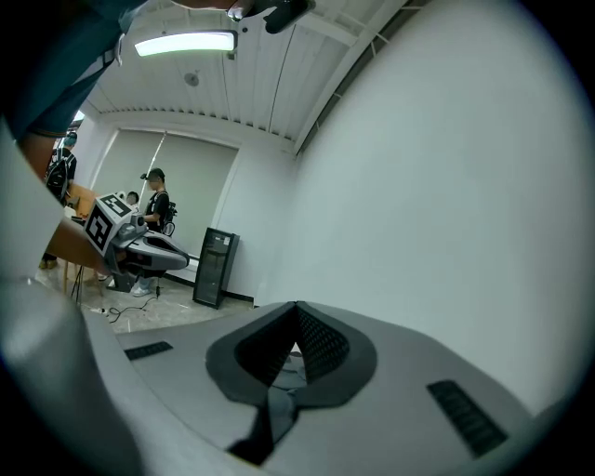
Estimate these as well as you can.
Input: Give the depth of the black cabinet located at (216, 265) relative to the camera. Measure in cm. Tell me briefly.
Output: Depth: 161 cm.
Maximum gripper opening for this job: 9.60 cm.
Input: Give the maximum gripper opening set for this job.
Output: 9.60 cm
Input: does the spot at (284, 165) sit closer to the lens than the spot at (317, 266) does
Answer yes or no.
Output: No.
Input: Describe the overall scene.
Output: A fisheye view shows a white-walled room with a ribbed white ceiling and a long light fixture. Several people are on the left side, near a grey gripper device with a black-and-white marker cube, and a dark glass-fronted cabinet stands by the far wall. The camera's own grey gripper body with black textured fingers fills the bottom of the view.
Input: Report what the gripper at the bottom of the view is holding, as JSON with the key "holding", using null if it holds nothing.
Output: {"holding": null}
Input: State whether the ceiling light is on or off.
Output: On
